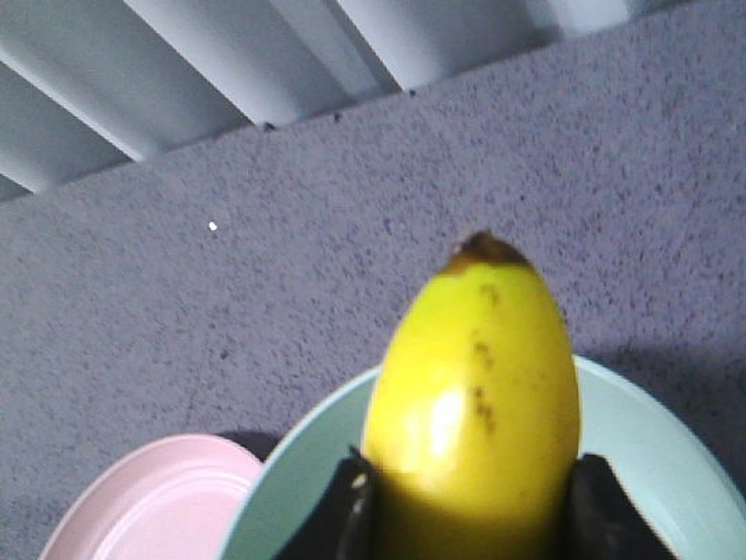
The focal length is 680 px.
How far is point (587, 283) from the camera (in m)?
0.344
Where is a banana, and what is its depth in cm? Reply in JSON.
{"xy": [469, 442], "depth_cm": 9.6}
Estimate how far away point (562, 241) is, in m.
0.361
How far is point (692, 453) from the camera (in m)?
0.194
